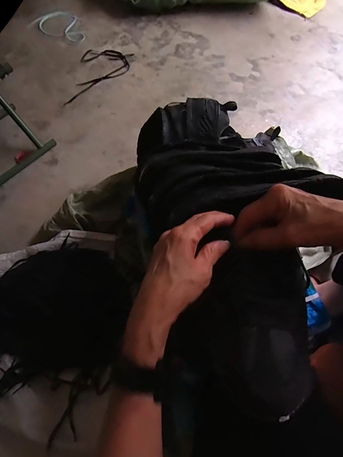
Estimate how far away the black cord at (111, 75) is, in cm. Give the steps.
Edges: (63, 104), (129, 68)
Physical size ~ 30.5 cm
Size in the image = sqrt((129 - 63)**2 + (104 - 68)**2) = 75 px
Focal length ~ 260 px
Depth = focal length * physical size / size in the image = 260 * 30.5 / 75 = 105.7 cm
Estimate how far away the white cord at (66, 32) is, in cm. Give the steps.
Edges: (31, 22), (85, 38)
Physical size ~ 25.3 cm
Size in the image = sqrt((85 - 31)**2 + (38 - 22)**2) = 56 px
Depth = focal length * physical size / size in the image = 260 * 25.3 / 56 = 117.5 cm
